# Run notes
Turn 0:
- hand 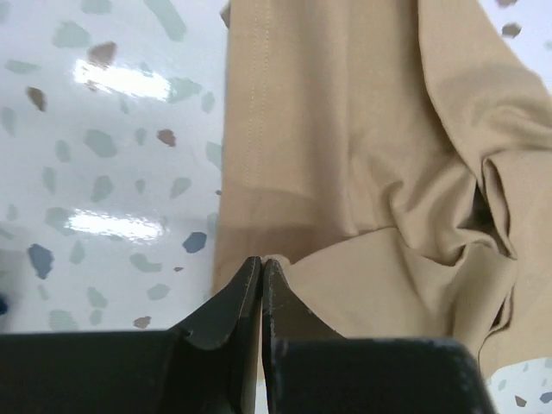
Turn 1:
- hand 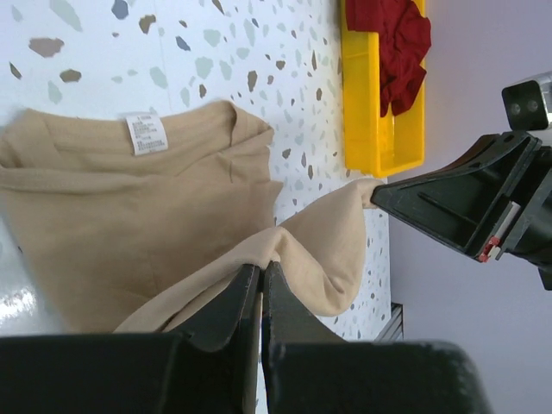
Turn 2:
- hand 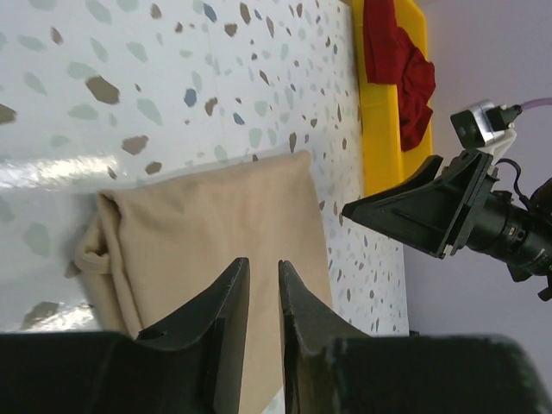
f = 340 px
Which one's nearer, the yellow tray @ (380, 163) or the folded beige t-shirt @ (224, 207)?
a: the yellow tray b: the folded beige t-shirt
b
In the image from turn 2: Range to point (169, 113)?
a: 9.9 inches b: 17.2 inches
a
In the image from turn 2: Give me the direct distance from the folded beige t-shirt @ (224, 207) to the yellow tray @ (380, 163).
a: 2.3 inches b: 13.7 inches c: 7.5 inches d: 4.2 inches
b
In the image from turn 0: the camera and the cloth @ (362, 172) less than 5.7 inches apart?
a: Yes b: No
b
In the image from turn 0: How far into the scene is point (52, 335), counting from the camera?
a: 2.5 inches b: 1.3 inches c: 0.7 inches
b
